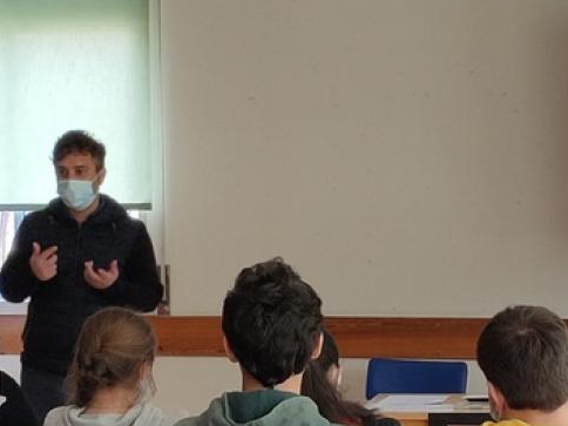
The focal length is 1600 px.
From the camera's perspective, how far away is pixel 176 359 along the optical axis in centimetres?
610

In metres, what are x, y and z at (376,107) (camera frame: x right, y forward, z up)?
(0.34, 5.90, 0.39)

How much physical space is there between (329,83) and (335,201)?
0.43 m

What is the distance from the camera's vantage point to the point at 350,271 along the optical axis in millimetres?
5953

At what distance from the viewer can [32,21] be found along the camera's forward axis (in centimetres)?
613

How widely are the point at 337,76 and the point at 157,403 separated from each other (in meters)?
1.42

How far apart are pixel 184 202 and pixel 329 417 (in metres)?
2.74

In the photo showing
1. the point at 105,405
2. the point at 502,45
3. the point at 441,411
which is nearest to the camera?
the point at 105,405

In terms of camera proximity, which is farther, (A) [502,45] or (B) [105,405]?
(A) [502,45]

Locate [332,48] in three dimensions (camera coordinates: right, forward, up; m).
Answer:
(0.18, 5.93, 0.60)

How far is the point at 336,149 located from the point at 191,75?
0.62 metres

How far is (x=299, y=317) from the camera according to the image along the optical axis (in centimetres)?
302

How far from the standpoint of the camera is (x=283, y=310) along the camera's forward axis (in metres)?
3.01

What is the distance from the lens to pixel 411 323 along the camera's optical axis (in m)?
5.87

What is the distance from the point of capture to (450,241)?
5.85 meters

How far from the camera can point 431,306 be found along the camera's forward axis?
587 cm

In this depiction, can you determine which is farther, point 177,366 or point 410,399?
point 177,366

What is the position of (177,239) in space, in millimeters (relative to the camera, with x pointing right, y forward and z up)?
(-403, 6066, -103)

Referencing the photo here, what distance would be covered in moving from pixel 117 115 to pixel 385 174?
1.04m

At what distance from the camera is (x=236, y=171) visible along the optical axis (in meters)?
6.02

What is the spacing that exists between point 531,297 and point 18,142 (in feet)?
6.66

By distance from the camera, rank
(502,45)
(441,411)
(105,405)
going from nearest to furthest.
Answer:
(105,405)
(441,411)
(502,45)
